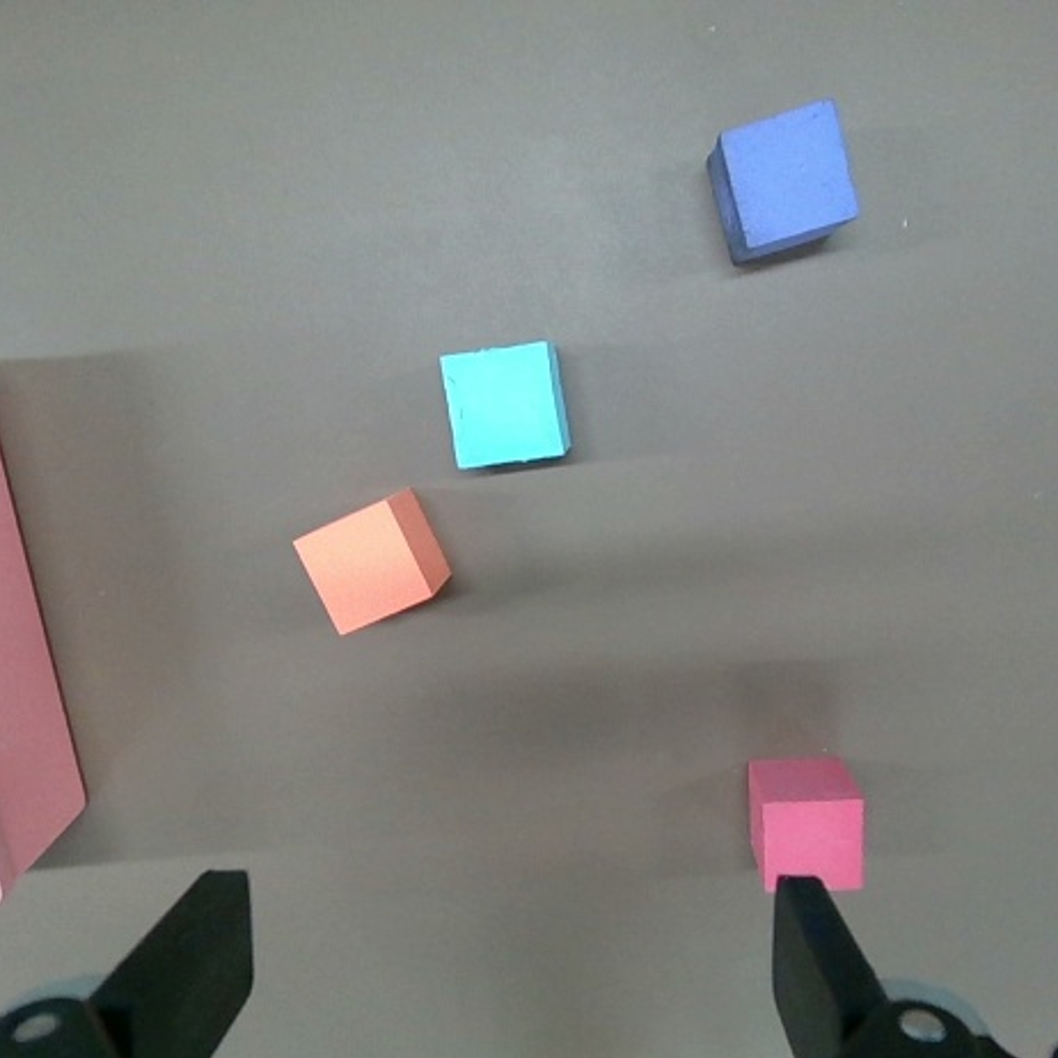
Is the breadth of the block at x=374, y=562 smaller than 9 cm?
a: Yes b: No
a
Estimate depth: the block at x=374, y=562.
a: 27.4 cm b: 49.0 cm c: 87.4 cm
b
